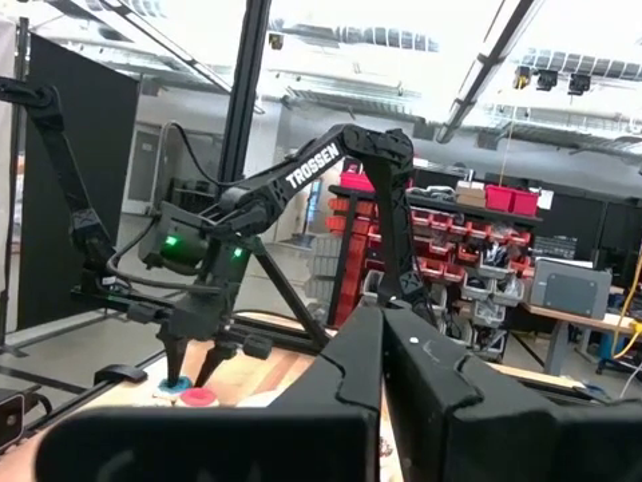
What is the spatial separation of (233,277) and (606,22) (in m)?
3.685

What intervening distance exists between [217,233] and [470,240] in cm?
182.4

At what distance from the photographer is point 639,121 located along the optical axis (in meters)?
4.027

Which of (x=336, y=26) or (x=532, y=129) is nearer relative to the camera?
(x=336, y=26)

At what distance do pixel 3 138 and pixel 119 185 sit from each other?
0.884 meters

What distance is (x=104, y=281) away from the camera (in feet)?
2.810

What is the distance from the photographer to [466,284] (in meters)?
2.111

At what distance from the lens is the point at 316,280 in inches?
104.50

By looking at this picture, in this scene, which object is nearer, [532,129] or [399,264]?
[399,264]

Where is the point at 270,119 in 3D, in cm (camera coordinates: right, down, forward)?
(-55.0, -133.8, 482.3)

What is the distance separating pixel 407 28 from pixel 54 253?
9.962 feet

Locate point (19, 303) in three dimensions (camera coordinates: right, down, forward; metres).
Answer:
(-1.678, 0.347, 2.457)

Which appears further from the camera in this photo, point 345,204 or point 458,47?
point 458,47

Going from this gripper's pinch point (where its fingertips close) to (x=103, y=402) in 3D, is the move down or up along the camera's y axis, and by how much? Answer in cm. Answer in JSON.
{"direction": "down", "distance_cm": 16.5}

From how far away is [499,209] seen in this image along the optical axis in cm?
215.4

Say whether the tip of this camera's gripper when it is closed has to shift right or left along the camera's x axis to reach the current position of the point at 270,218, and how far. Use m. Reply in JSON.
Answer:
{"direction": "left", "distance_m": 0.078}

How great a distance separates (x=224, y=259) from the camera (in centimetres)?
52.9

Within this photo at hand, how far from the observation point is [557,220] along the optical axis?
11.605 ft

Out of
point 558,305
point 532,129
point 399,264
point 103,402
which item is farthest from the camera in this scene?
point 532,129

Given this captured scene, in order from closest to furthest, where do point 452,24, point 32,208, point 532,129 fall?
point 32,208 < point 452,24 < point 532,129

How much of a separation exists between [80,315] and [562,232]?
3703 mm

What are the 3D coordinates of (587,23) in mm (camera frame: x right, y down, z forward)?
(1949, -1587, 3070)

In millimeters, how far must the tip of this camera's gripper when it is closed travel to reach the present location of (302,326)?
673

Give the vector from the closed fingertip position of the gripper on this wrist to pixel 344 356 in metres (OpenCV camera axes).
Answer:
(-0.011, 0.000, -0.036)

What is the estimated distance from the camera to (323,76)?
14.814 feet

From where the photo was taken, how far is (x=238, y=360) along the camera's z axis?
0.679m

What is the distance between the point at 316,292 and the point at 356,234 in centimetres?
44.9
